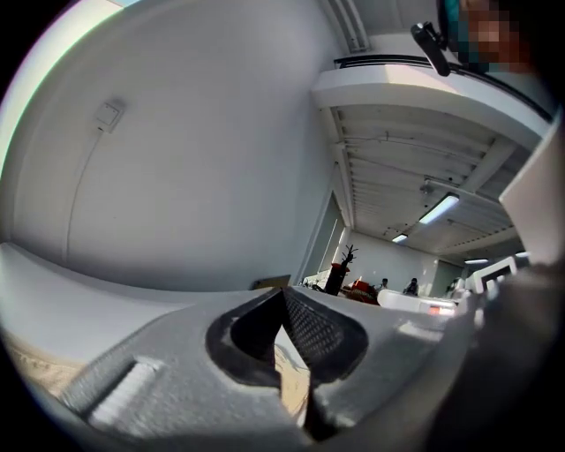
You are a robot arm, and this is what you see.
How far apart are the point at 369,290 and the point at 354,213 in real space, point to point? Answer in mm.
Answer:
around 3013 millimetres
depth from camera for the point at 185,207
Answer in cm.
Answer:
around 48.1 centimetres
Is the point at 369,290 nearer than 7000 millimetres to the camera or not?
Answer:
yes
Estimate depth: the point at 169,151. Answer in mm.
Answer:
around 371 millimetres
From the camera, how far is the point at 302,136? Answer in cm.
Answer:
around 99.5 centimetres
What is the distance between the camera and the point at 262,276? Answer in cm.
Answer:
around 105.2 centimetres
